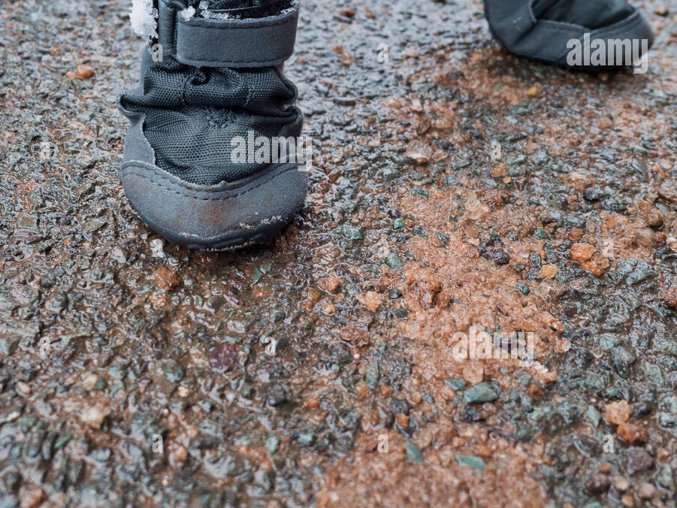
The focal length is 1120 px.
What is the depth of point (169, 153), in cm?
42.9
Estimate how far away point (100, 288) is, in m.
0.423
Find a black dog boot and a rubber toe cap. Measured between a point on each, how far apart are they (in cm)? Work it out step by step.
Black dog boot: at (215, 114), depth: about 43.0 cm
Rubber toe cap: at (216, 204), depth: about 42.2 cm
Offset in the image plane: about 3.4 cm
Depth offset = 43.0 - 42.2 = 0.8 cm
Total distance = sqrt(offset in the image plane^2 + depth offset^2) = sqrt(3.4^2 + 0.8^2) = 3.5 cm
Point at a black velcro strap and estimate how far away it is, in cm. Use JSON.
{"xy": [229, 37], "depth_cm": 41.6}
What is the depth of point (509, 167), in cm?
49.8
